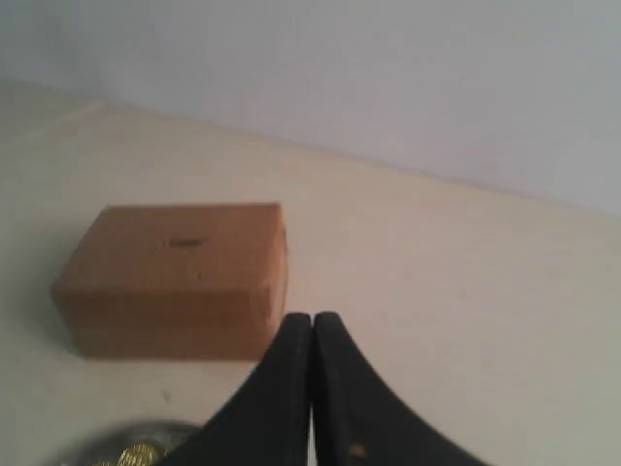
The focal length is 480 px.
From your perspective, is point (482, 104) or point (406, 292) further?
point (482, 104)

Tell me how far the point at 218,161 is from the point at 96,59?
37.4 cm

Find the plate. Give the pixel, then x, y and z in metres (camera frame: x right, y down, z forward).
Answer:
(146,434), at (-0.136, 0.184, 0.404)

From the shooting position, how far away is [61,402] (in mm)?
442

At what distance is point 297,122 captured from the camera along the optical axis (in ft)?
2.520

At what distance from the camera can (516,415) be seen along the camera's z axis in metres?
0.405

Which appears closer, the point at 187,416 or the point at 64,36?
the point at 187,416

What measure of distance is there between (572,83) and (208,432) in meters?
0.584

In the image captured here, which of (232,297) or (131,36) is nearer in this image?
(232,297)

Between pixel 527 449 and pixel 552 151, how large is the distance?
357 mm

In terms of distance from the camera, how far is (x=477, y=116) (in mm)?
611

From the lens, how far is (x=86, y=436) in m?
0.415

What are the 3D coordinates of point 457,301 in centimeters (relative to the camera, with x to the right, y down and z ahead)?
(15.7, 9.3, 50.8)

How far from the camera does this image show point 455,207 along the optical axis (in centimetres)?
64.0

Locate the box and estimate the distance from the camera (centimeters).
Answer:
(176, 278), 41.8 centimeters

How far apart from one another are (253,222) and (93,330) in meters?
0.175

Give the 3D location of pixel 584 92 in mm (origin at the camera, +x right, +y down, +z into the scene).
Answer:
(305, -134, 533)

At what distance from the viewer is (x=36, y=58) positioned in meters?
1.030

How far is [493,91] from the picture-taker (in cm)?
58.3
